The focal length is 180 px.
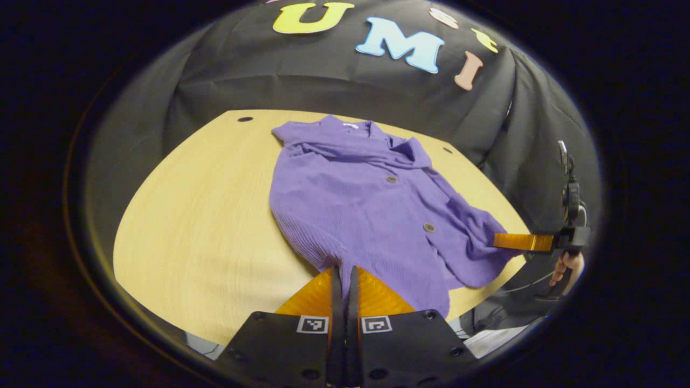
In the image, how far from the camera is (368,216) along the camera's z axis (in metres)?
0.278

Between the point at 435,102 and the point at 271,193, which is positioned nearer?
the point at 271,193

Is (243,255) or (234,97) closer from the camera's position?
(243,255)

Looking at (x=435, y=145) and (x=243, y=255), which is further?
(x=435, y=145)

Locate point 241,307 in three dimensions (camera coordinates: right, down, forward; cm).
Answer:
(-11.7, 14.3, 13.0)

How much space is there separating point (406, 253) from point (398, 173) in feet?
0.714

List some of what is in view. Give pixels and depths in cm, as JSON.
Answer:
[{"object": "purple cardigan", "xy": [372, 210], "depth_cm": 28.9}, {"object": "table", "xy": [205, 216], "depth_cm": 20.5}]

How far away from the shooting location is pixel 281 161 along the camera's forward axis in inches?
12.82

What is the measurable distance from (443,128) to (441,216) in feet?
2.635

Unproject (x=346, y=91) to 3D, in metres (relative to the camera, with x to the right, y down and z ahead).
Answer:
(0.011, -0.537, 0.632)

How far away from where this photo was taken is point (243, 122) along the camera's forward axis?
0.498 metres

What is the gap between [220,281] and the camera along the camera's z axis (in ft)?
0.479

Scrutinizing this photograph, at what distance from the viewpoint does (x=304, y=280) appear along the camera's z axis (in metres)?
0.179

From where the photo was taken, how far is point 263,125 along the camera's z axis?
0.492 metres

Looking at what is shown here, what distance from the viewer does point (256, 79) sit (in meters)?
0.525

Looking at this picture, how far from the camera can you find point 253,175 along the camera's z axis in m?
0.296

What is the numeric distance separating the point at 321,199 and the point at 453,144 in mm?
1020

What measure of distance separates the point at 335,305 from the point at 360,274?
48 mm
